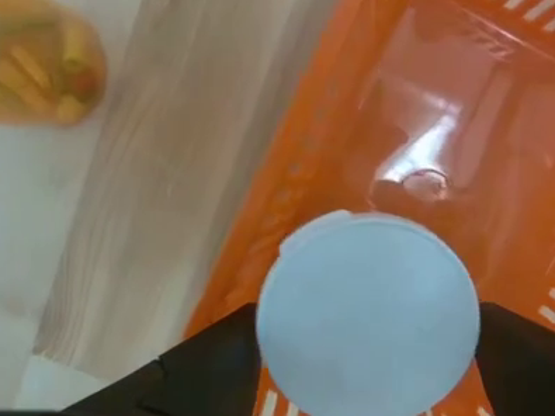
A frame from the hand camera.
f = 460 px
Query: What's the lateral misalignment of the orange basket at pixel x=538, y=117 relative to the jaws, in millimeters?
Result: right 61 millimeters
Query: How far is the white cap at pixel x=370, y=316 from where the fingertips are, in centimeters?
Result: 1.6 centimeters
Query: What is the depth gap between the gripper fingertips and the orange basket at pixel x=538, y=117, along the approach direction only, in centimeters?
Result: 6.1 centimeters
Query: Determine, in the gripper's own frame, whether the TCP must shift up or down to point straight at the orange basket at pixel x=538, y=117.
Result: up
